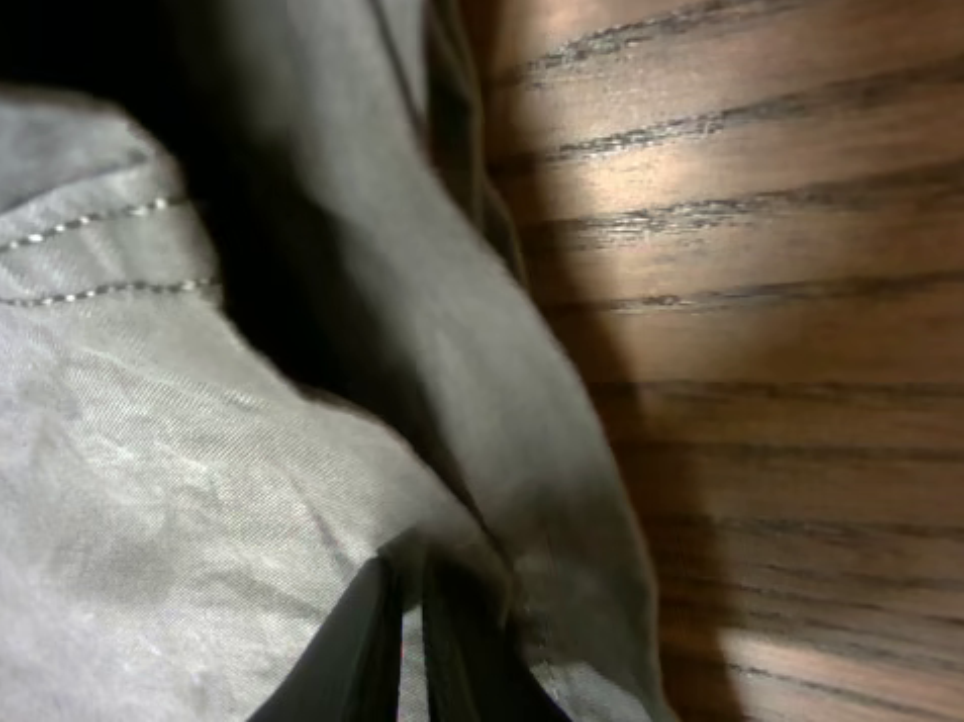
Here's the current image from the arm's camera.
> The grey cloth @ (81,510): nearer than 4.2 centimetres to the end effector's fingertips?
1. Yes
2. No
2
